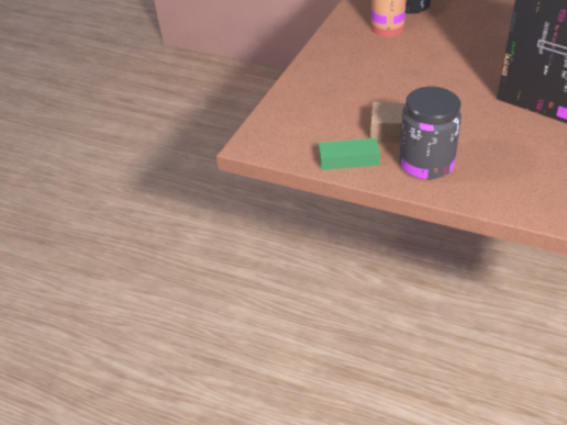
The jar at <430, 132> lies at roughly 83 cm from the camera.
Between the block at <348, 154> and the surface at <92, 135>, the one that comes first in depth is the block at <348, 154>.
Taking the surface at <504, 32> as the reference, the surface at <364, 315> is farther away by 42 cm.
The 3D distance between the jar at <430, 132> and the surface at <504, 32> comes to 47 cm.
The range offset of the surface at <421, 291> beyond the surface at <534, 108> is 65 cm.
